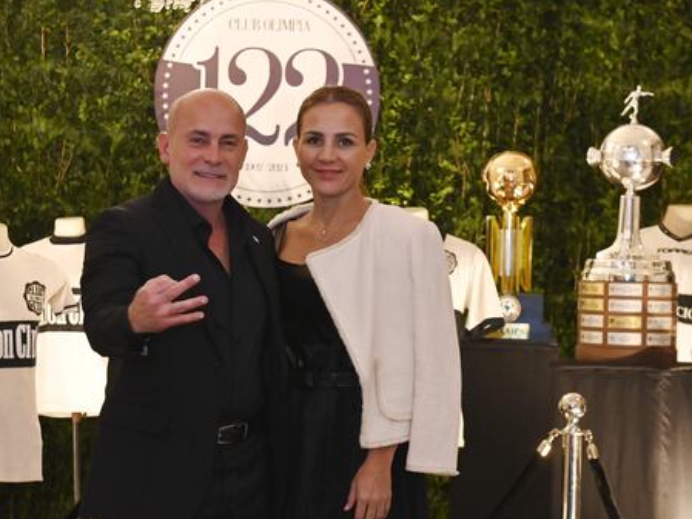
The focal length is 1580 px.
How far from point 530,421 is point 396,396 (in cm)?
251

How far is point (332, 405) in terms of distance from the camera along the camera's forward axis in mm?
3225

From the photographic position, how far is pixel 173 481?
295 cm

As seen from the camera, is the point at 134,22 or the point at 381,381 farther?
the point at 134,22

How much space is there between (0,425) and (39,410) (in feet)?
0.62

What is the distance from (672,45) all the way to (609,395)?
2.72m

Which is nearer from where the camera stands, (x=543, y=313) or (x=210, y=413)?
(x=210, y=413)

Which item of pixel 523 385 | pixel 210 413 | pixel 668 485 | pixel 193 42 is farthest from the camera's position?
pixel 193 42

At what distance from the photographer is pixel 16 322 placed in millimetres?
5585

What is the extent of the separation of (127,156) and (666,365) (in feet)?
9.56

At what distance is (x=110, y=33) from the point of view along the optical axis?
6.69m

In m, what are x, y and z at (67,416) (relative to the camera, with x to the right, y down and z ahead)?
(-1.06, 0.60, 5.94)

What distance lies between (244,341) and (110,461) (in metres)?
0.35

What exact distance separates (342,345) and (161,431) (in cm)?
45

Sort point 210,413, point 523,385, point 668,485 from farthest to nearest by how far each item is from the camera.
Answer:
point 523,385 > point 668,485 > point 210,413

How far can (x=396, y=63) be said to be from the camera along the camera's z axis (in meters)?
6.72

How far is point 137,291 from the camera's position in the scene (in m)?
2.88

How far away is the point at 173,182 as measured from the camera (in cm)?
311

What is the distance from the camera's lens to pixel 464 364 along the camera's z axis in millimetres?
5602

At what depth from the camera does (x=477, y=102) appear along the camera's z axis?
673 centimetres

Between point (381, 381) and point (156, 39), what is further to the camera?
point (156, 39)

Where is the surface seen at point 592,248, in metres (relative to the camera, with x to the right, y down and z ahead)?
(1.04, -0.05, 6.74)

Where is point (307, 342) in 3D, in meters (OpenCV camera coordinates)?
(-0.08, 0.17, 3.25)
